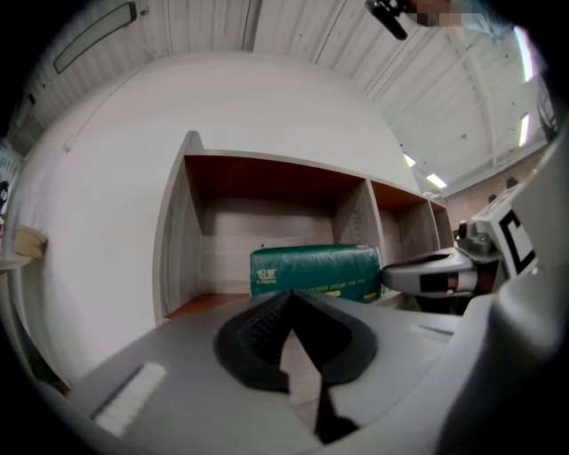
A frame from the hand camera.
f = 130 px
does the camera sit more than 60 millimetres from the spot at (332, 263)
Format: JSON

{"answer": true}

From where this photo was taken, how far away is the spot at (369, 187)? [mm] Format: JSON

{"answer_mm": 216}

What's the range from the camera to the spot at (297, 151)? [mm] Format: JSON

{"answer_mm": 375}

